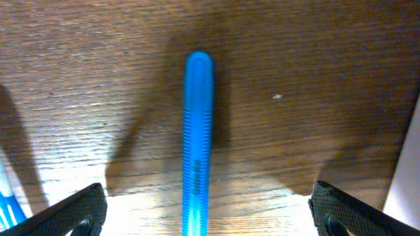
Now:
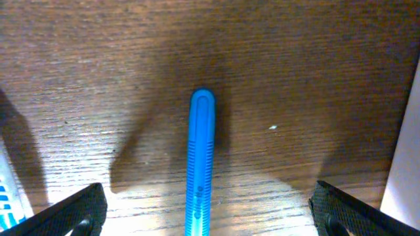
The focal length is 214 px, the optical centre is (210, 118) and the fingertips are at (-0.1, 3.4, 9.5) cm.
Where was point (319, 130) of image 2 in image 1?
[327, 100]
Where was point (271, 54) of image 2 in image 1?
[275, 12]
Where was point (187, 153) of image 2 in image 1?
[182, 126]
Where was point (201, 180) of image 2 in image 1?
[198, 153]
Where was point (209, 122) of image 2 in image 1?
[206, 88]
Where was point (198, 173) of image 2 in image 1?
[195, 145]
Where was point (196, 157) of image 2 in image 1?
[192, 128]
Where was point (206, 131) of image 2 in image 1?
[203, 98]
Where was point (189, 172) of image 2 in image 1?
[186, 146]
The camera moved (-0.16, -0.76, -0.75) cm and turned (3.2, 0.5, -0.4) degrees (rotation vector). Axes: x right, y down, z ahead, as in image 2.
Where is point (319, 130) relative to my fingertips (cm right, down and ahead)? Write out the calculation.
Same point in image 1: (327, 100)
Lens distortion: small
With the camera's turn undone = (327, 100) rotated by (-3.2, -0.5, 0.4) degrees = (324, 113)
Parallax in y = 113 - 130 = -17 px
Pixels from centre = 113 - 118 = -5 px
Depth = (focal length × move down - pixels from centre × move ahead) / parallax = (214 × (-0.76) - (-5) × (-0.75)) / (-17) = (-162.64 - 3.75) / (-17) = -166.39 / (-17) = 9.8 cm
Right of the camera = (x - centre x) × depth / focal length = (319 - 210) × 9.8 / 214 = 5.0 cm
Down from the camera = (y - centre y) × depth / focal length = (130 - 118) × 9.8 / 214 = 0.5 cm
Offset = (right, down, depth) - fingertips = (5.0, 0.5, 9.8) - (-0.1, 3.4, 9.5) = (5.1, -2.9, 0.3) cm
Between the fingers? no
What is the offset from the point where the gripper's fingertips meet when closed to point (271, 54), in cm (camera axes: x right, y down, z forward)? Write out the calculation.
Same point in image 1: (275, 12)
Lens distortion: small
With the camera's turn undone = (275, 12) rotated by (-3.2, -0.5, 0.4) degrees = (272, 27)
Parallax in y = 27 - 54 = -27 px
Pixels from centre = 27 - 118 = -91 px
Depth = (focal length × move down - pixels from centre × move ahead) / parallax = (214 × (-0.76) - (-91) × (-0.75)) / (-27) = (-162.64 - 68.25) / (-27) = -230.89 / (-27) = 8.6 cm
Right of the camera = (x - centre x) × depth / focal length = (271 - 210) × 8.6 / 214 = 2.5 cm
Down from the camera = (y - centre y) × depth / focal length = (54 - 118) × 8.6 / 214 = -2.6 cm
Offset = (right, down, depth) - fingertips = (2.5, -2.6, 8.6) - (-0.1, 3.4, 9.5) = (2.6, -6.0, -0.9) cm
Between the fingers? no
